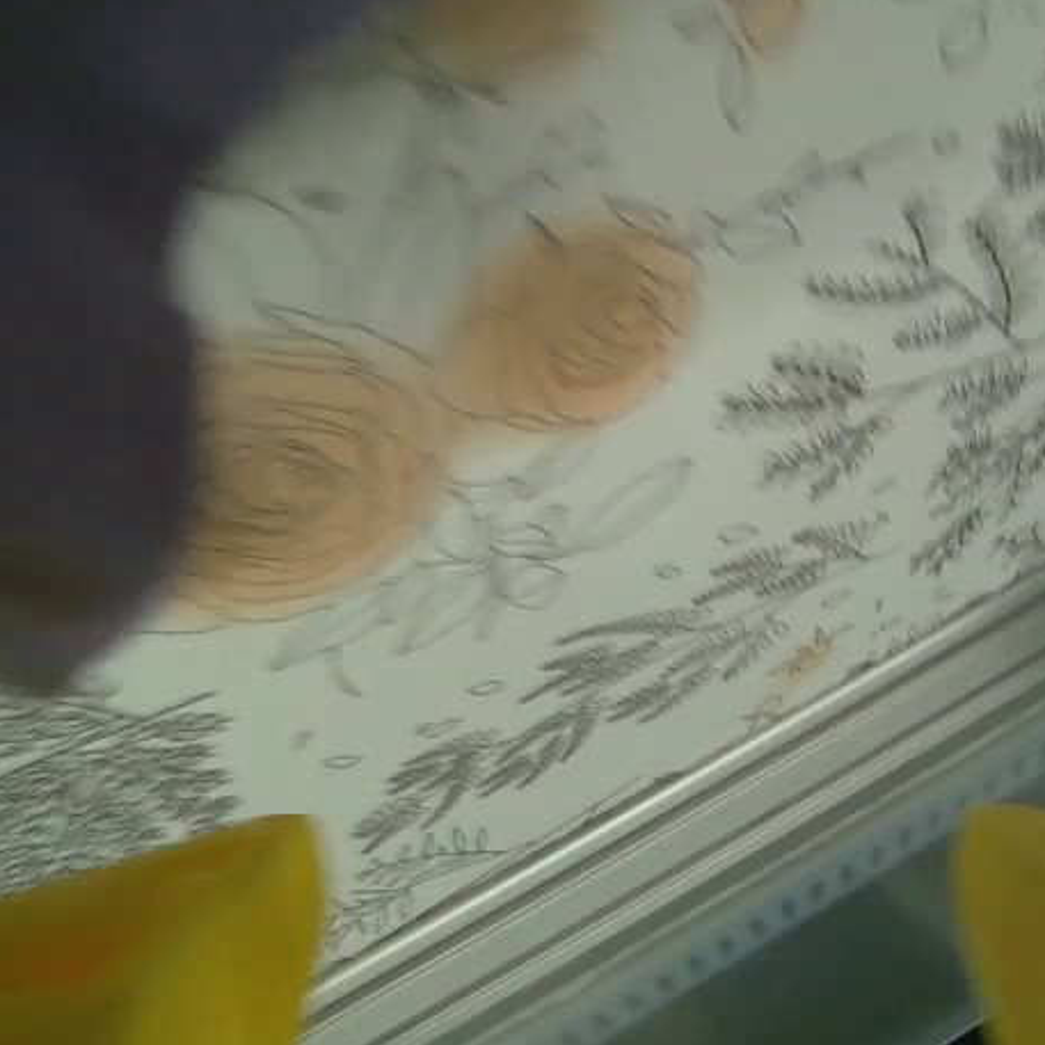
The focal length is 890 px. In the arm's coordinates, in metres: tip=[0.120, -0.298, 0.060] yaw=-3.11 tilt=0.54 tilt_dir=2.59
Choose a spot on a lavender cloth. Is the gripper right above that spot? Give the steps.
Lavender cloth: pixel (60, 104)
Where the gripper would land: (487, 566)
Error right in the picture ≈ -0.029 m
Error up in the picture ≈ 0.067 m
Picture right, in the arm's axes = (cos(yaw), sin(yaw)) = (cos(-3.11), sin(-3.11)) = (-1.000, -0.032)
Picture up, in the arm's axes = (-sin(yaw), cos(yaw)) = (0.032, -1.000)
Move = error right × picture right + error up × picture up = -0.029 × (-1.000, -0.032) + 0.067 × (0.032, -1.000) = (0.031, -0.066) m
Target = tip + move = (0.120, -0.298) + (0.031, -0.066) = (0.151, -0.364) m
Distance to move = √(0.031² + (-0.066)²) = 0.073 m
Lined up (within 0.02 m)? 0.073 ≥ 0.02, so no
